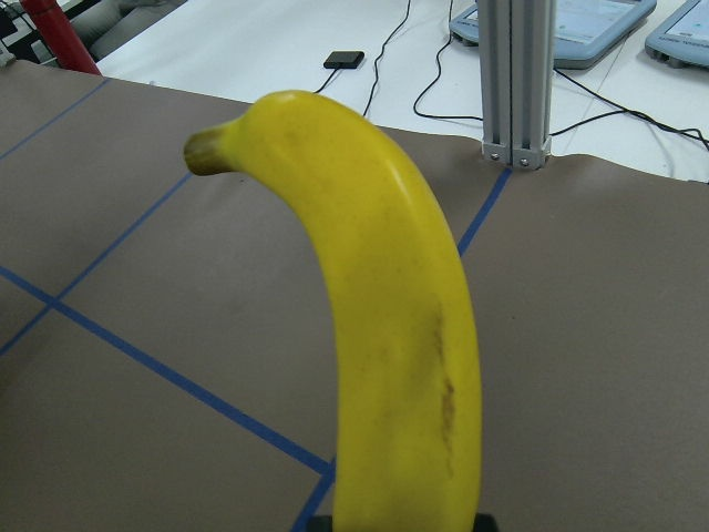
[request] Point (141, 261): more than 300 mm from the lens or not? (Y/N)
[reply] Y
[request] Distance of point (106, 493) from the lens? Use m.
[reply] around 0.430 m
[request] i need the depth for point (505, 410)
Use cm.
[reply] around 39.7 cm
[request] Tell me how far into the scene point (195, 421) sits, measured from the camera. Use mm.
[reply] around 456 mm
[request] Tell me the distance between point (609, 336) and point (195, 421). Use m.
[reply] around 0.362 m
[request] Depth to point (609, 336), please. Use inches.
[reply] around 16.4 in
